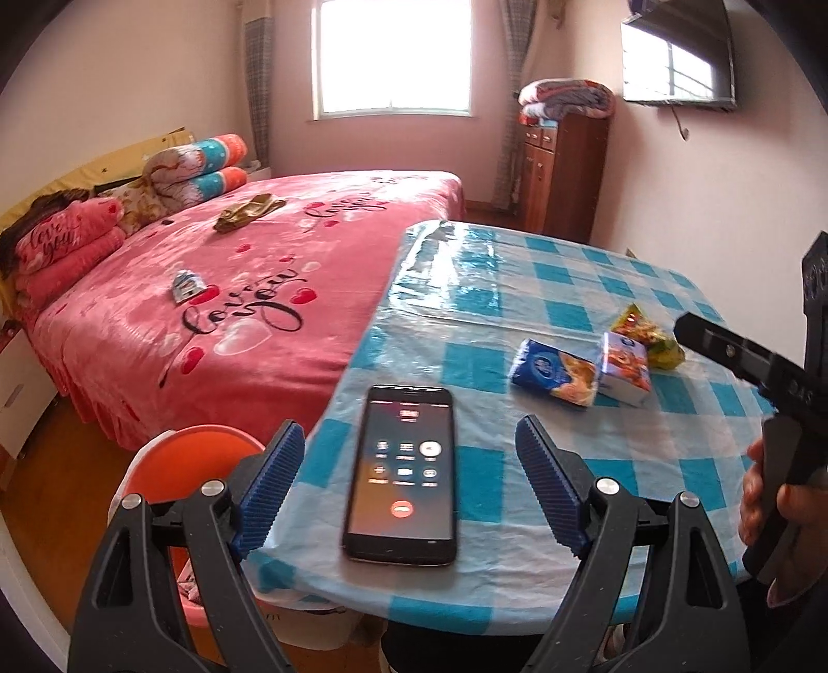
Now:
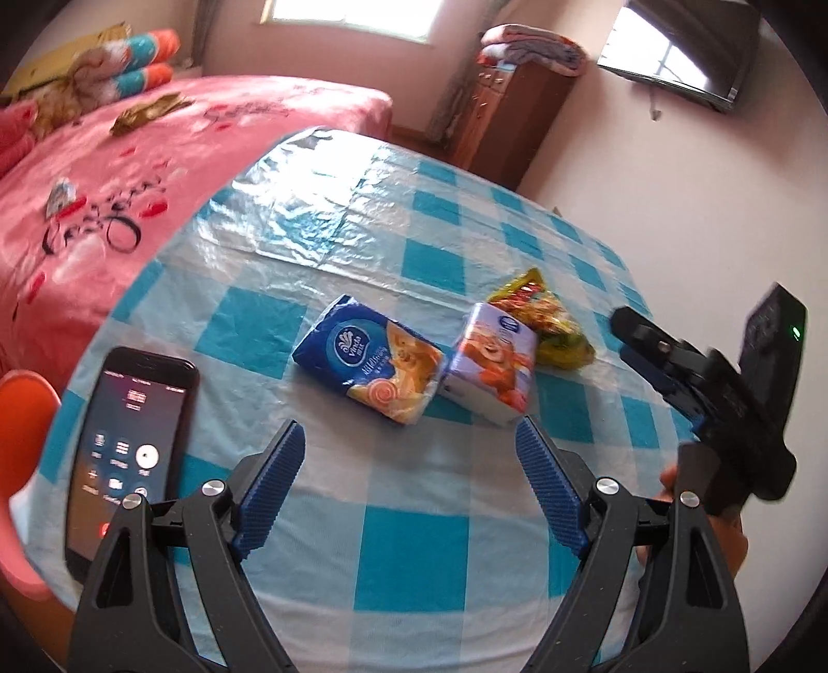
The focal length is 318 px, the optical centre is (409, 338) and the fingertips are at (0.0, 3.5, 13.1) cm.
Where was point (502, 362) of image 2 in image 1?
[630, 364]
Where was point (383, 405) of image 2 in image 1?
[572, 397]
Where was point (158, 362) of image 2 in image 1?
[419, 390]
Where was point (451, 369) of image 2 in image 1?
[604, 371]
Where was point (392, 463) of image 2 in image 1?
[582, 433]
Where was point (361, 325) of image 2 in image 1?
[545, 355]
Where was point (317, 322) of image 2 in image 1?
[518, 357]
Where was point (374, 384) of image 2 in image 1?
[564, 386]
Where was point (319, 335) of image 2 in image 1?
[525, 363]
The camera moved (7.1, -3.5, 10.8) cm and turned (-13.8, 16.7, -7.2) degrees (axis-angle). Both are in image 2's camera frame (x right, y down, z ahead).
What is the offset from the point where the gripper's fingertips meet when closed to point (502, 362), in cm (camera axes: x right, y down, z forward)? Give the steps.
Match in image 1: (630, 364)
Lens distortion: too large to triangulate
Depth ≈ 18.9 cm
Right of the camera ≈ 5.7 cm
Down from the camera ≈ 1.4 cm
Offset = (right, down, depth) - fingertips = (5.7, 1.4, 18.9) - (0.0, 3.5, 13.1) = (5.7, -2.1, 5.8) cm
Is that point where the fingertips would close? no
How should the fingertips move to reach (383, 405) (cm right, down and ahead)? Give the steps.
Match in image 1: (572, 397)
Lens distortion: too large to triangulate
Depth ≈ 16.2 cm
Right of the camera = (x - centre x) × depth / focal length = (383 - 409) × 16.2 / 318 = -1.3 cm
Down from the camera = (y - centre y) × depth / focal length = (405 - 338) × 16.2 / 318 = 3.4 cm
Offset = (right, down, depth) - fingertips = (-1.3, 3.4, 16.2) - (0.0, 3.5, 13.1) = (-1.3, -0.1, 3.1) cm
Is that point where the fingertips would close? no
